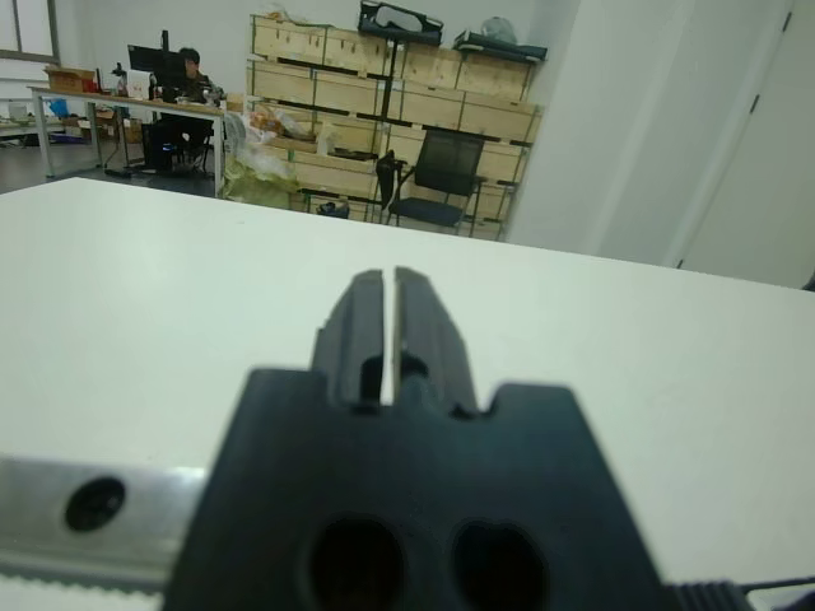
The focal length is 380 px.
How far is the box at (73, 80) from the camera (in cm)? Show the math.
Physical size ≈ 30.7 cm
Opposite edges: (49, 77), (94, 83)
Size in the image = √((94 − 49)² + (83 − 77)²) = 45 px
Distance from the camera = focal length × physical size / size in the image = 380 × 30.7 / 45 = 259.2 cm
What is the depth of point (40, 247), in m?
0.349
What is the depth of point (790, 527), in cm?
18.5
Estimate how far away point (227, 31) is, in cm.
292.7
